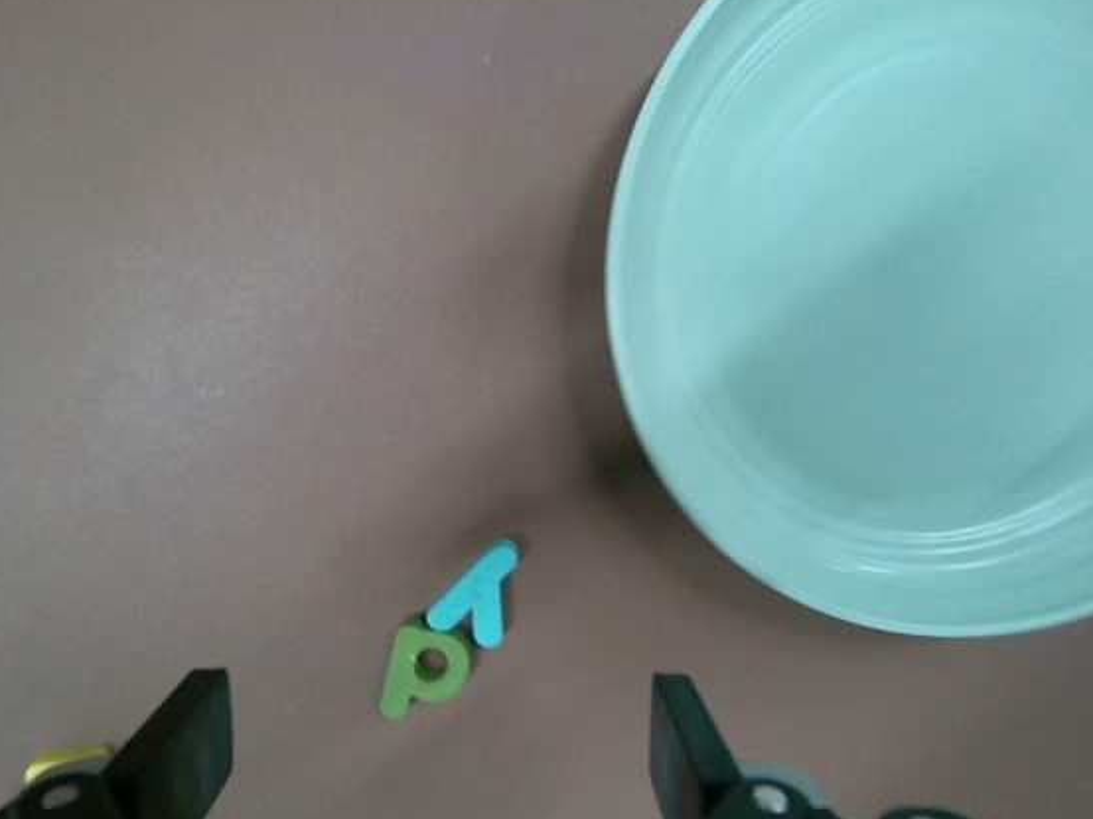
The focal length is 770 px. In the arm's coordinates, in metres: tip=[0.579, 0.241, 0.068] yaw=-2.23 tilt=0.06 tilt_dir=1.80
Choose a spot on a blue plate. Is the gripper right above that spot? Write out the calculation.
Blue plate: at (869, 251)
Spot straight below the gripper: (468, 579)
Offset right in the picture ~ 0.113 m
Offset up in the picture ~ 0.095 m
Picture right, in the arm's axes = (cos(yaw), sin(yaw)) = (cos(-2.23), sin(-2.23)) = (-0.612, -0.790)
Picture up, in the arm's axes = (-sin(yaw), cos(yaw)) = (0.790, -0.612)
Move = offset right * picture right + offset up * picture up = 0.113 * (-0.612, -0.790) + 0.095 * (0.790, -0.612) = (0.006, -0.147) m
Goal = tip + move = (0.579, 0.241) + (0.006, -0.147) = (0.585, 0.094) m
Distance to move = sqrt(0.006**2 + (-0.147)**2) = 0.147 m
Lined up (within 0.02 m)? 0.147 >= 0.02, so no
